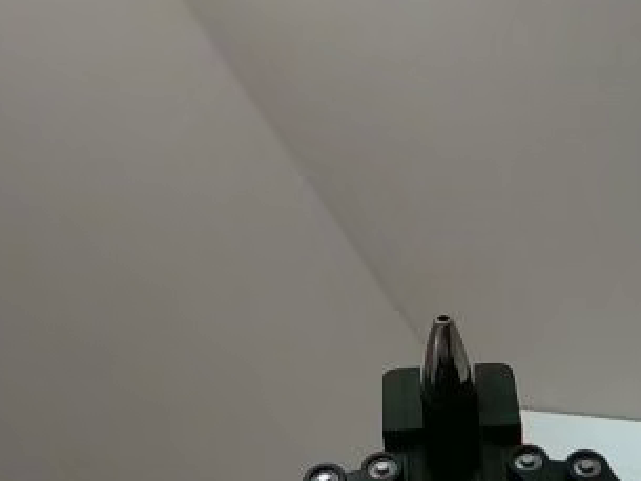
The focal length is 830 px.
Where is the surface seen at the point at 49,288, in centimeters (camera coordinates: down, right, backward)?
(4.3, -25.3, -83.3)

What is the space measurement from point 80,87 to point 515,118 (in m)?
0.472

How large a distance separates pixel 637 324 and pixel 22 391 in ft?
1.824

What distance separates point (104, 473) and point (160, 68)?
1.324 feet

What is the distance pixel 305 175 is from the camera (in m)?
0.922

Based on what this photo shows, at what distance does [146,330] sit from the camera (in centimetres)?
86.6

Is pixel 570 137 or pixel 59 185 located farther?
pixel 59 185

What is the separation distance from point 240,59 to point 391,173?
21.5 centimetres

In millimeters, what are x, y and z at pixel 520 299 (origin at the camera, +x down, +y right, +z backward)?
(52, 177, -727)

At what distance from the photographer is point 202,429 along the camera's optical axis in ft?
2.909

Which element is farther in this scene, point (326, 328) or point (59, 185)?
point (326, 328)

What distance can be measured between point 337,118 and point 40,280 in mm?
320

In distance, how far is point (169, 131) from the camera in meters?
0.884

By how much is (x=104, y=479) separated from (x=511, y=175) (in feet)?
1.630

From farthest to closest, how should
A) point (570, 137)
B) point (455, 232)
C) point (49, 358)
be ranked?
point (49, 358)
point (455, 232)
point (570, 137)

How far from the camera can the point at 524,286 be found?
2.325 ft

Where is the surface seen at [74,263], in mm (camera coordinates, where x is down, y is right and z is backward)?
(20, -234, -843)

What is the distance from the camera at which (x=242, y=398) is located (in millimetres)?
903

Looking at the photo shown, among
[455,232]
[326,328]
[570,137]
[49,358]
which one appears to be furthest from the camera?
[326,328]

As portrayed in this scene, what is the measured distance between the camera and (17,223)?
2.703 feet

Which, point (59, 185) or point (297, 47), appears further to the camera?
point (59, 185)

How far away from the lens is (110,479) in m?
0.848

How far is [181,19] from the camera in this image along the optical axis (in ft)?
2.915
